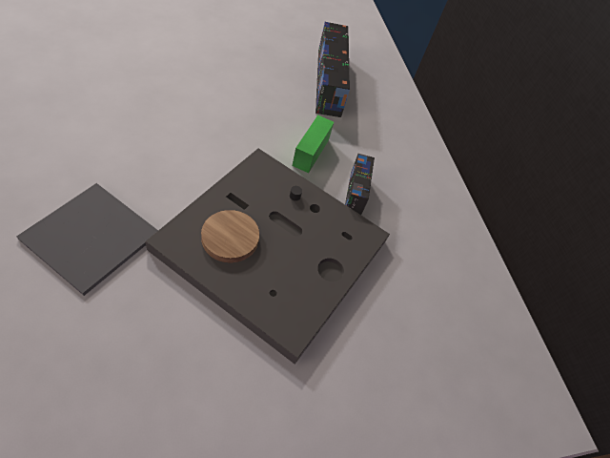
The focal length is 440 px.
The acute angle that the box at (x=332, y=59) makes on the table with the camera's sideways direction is 87°.
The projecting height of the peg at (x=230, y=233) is 0.9 centimetres.
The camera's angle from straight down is 36°.
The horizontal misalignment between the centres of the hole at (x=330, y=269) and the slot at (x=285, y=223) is 6.4 centimetres.
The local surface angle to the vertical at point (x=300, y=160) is 0°.
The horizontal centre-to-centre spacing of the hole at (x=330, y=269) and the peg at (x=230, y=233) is 9.7 centimetres.
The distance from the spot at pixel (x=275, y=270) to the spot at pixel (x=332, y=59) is 29.2 centimetres.
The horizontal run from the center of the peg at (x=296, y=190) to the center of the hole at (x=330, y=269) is 8.9 centimetres.
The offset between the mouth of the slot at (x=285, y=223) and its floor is 0.5 centimetres.
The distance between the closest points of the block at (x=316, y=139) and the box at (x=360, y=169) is 4.1 centimetres.
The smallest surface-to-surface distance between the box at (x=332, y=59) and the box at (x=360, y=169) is 9.0 centimetres.
